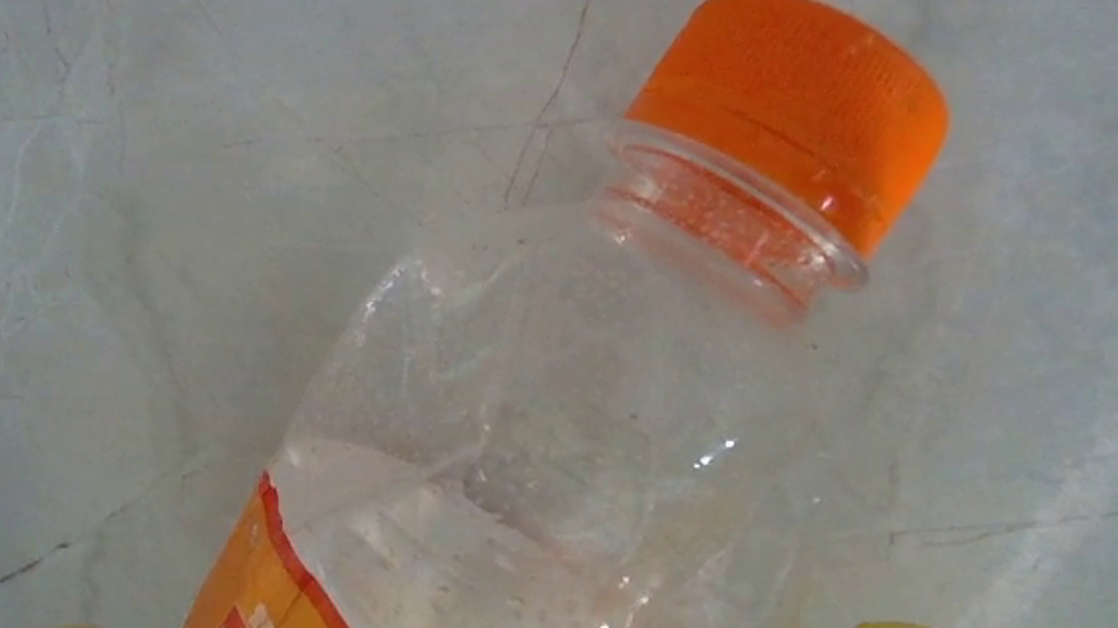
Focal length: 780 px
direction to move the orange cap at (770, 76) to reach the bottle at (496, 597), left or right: left
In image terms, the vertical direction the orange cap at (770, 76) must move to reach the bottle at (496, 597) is down.
